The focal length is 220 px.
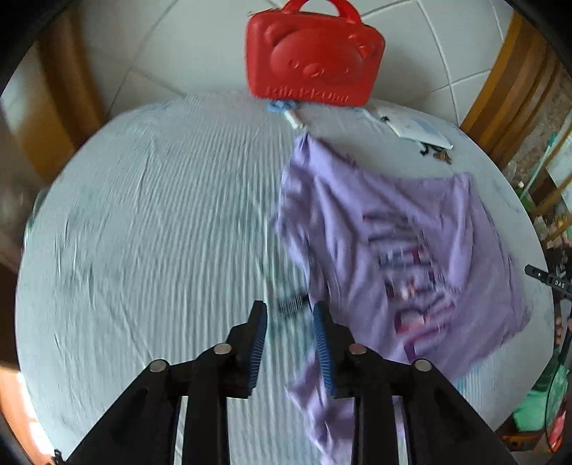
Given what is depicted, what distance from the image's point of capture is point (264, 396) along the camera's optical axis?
20.7 centimetres

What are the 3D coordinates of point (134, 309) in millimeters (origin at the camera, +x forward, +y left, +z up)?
(234, 208, -81)

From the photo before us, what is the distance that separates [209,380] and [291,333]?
193 millimetres

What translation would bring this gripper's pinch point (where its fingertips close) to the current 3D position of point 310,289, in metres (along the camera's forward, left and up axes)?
(0.127, -0.025, -0.013)

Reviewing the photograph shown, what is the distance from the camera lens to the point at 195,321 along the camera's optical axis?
23.9cm

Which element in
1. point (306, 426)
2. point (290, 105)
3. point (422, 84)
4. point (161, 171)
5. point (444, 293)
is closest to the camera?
point (306, 426)

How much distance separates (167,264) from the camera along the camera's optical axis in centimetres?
26.8

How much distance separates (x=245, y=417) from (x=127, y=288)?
0.756 ft

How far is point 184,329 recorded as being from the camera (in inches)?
9.17

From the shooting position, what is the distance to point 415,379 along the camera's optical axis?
5.8 centimetres

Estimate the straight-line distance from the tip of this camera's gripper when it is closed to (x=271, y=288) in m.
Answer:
0.139

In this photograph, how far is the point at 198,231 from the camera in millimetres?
294

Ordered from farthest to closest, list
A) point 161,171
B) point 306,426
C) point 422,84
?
point 422,84, point 161,171, point 306,426

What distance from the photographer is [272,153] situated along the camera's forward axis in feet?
1.233

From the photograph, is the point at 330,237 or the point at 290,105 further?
the point at 290,105

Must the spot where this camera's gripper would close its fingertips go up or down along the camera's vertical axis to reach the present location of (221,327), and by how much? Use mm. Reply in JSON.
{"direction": "down", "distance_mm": 58}

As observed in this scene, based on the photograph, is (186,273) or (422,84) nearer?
(186,273)

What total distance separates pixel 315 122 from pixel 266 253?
33.6 centimetres

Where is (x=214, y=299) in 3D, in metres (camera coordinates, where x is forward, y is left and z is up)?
(0.254, 0.092, -0.062)

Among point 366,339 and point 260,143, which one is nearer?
point 366,339

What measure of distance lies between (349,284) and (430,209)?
24.2 cm

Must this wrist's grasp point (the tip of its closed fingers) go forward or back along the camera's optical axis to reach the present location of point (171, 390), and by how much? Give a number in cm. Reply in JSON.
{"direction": "back", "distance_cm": 7.1}

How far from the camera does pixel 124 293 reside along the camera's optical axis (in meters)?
0.242

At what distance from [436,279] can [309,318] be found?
7.82 inches

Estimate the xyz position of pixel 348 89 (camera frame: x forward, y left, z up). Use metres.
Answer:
(0.405, -0.139, 0.375)

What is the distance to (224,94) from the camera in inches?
18.83
